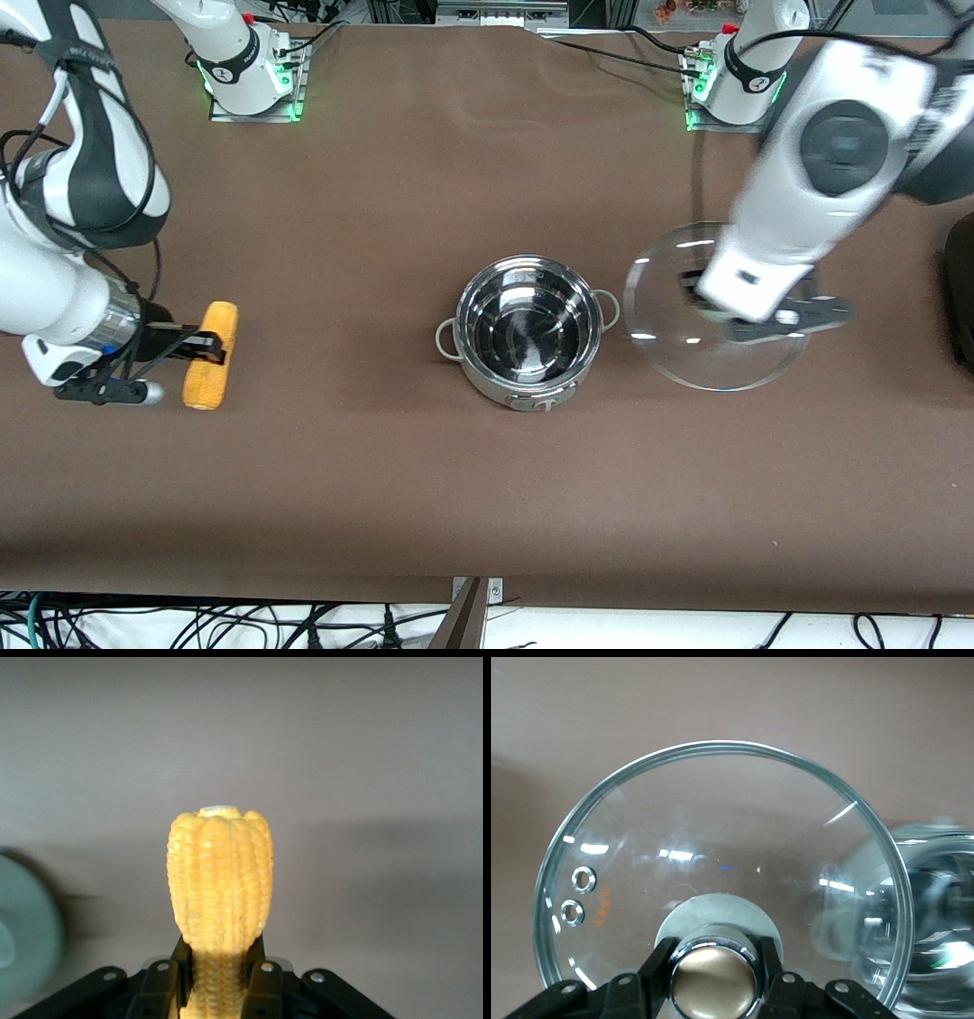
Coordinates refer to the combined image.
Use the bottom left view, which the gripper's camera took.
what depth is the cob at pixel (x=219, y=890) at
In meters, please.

The camera is 0.12 m from the cob at pixel (x=219, y=890).

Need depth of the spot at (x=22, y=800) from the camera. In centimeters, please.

Roughly 44 cm.

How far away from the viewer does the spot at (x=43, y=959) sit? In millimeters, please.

I'd estimate 416 mm.

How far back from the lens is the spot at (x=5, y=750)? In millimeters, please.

Close to 435 mm.

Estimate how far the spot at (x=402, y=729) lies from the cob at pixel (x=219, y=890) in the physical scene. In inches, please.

That's roughly 13 in.

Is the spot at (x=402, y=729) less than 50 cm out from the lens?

Yes.

